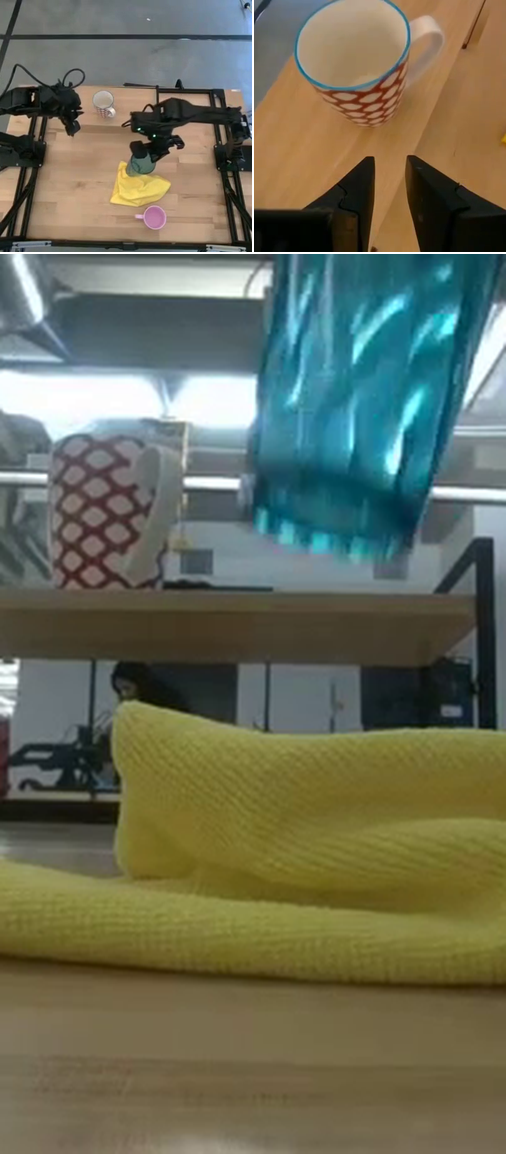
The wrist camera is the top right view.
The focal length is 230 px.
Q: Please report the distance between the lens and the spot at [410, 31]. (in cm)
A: 17.3 cm
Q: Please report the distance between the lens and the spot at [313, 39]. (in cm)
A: 17.5 cm
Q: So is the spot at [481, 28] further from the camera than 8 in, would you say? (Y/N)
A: Y
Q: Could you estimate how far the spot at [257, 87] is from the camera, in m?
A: 1.425 m
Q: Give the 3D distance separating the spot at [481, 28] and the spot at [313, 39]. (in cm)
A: 40.3 cm
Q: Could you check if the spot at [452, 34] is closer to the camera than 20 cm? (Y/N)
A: N
